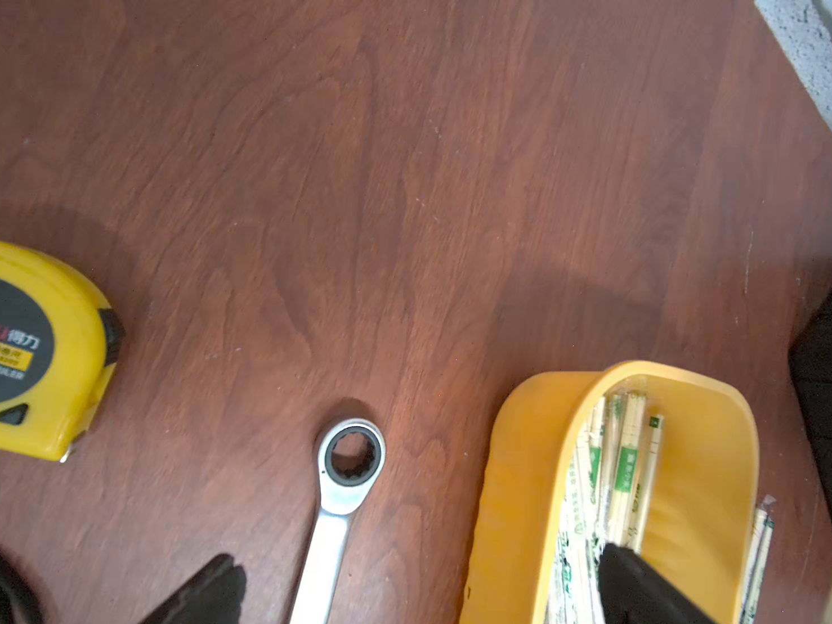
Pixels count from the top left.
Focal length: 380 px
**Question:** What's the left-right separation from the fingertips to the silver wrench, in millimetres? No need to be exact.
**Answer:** 36 mm to the left

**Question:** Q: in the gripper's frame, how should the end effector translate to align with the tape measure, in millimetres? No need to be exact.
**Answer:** 119 mm to the left and 43 mm up

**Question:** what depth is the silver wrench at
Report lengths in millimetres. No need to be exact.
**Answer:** 168 mm

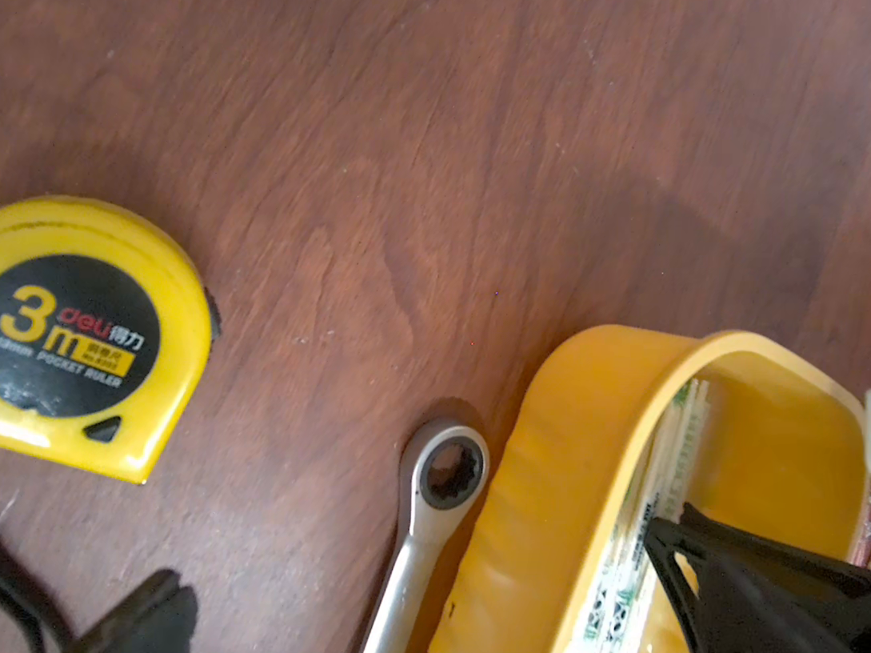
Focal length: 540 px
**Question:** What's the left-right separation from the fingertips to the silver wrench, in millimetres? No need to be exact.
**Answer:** 4 mm to the left

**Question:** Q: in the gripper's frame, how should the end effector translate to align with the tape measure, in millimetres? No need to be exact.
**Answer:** 88 mm to the left and 23 mm up

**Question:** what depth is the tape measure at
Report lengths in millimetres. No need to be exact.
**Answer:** 115 mm

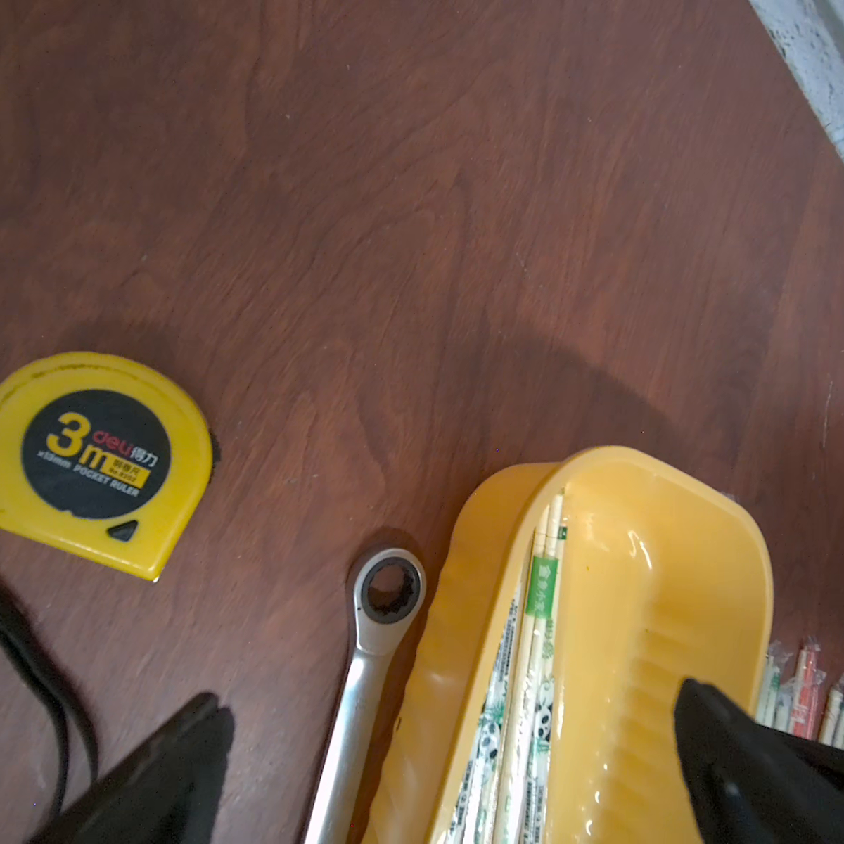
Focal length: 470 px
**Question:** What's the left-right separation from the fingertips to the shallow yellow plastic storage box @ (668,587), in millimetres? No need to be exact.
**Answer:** 114 mm to the right

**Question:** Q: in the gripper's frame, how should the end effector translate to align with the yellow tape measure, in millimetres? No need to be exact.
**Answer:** 105 mm to the left and 22 mm up

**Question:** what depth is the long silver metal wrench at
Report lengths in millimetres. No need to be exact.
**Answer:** 202 mm

